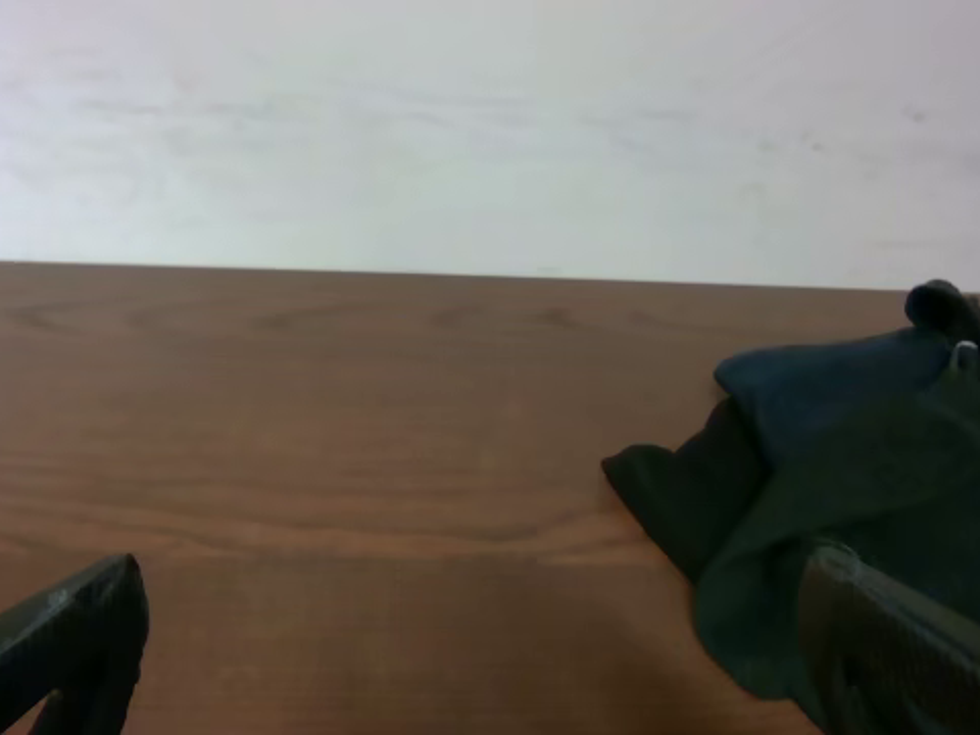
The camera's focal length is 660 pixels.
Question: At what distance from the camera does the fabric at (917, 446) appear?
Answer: 0.300 m from the camera.

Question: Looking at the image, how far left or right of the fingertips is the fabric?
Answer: Something like 0.205 m to the right.

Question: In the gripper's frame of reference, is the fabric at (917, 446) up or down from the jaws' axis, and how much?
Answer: The gripper should go 0.087 m down.

